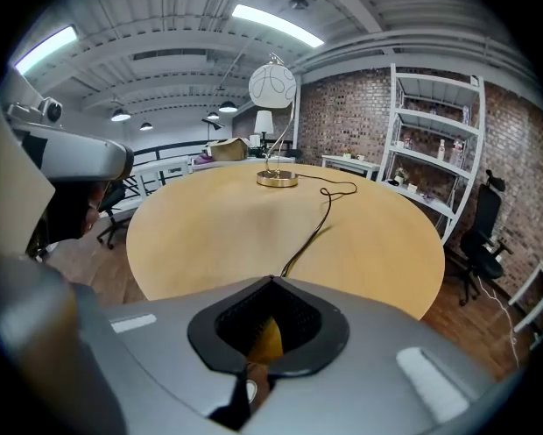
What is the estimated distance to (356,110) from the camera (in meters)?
1.60

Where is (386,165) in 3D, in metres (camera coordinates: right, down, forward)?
(1.679, -0.745, 1.480)

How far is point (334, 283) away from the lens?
0.437 feet

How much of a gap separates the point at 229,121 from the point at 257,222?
6680mm

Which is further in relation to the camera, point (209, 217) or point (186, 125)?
point (186, 125)

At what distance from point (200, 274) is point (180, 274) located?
0.03 m

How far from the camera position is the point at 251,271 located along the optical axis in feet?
0.48

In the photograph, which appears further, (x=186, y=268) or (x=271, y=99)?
(x=271, y=99)

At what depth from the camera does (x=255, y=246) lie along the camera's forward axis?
183 mm

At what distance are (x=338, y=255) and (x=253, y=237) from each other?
0.13m

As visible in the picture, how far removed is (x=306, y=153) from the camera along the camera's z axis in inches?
111.47

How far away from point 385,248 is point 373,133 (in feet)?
7.78

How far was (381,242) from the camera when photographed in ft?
0.63

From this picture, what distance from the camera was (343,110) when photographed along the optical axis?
1.78 metres

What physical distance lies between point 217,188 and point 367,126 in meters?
2.47

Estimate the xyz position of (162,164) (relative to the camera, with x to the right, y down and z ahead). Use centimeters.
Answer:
(-110.4, -52.7, 105.2)

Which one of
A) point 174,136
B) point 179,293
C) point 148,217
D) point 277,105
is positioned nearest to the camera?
point 179,293

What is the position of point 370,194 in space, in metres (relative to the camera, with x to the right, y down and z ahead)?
(0.362, -0.082, 0.410)

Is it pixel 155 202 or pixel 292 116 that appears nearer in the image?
pixel 155 202

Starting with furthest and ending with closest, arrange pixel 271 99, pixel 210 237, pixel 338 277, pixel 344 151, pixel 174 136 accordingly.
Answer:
pixel 174 136 > pixel 344 151 > pixel 271 99 > pixel 210 237 > pixel 338 277

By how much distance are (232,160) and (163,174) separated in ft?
6.59

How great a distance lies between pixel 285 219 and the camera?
9.79 inches

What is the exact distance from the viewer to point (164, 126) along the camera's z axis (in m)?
3.71
